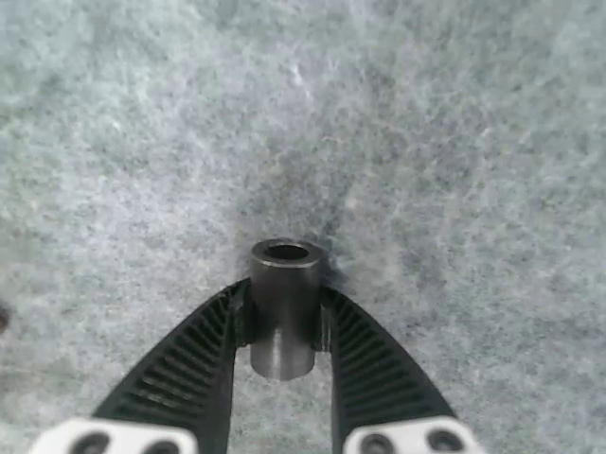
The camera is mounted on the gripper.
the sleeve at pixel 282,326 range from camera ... 0.11 m
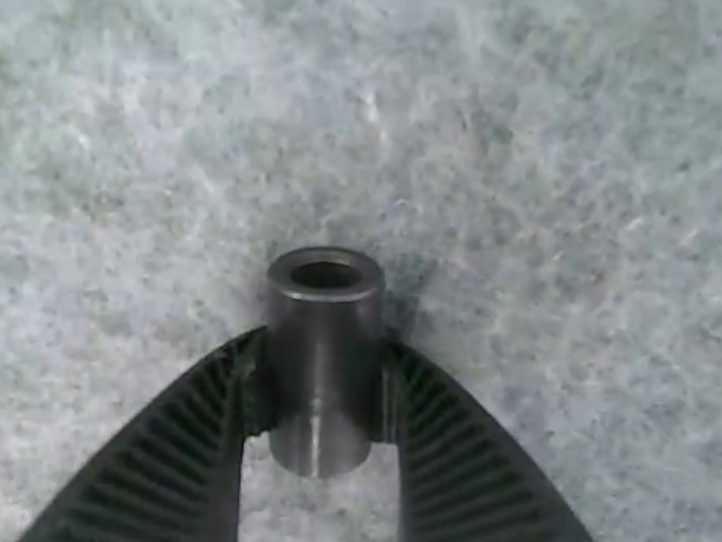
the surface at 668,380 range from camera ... 0.13 m
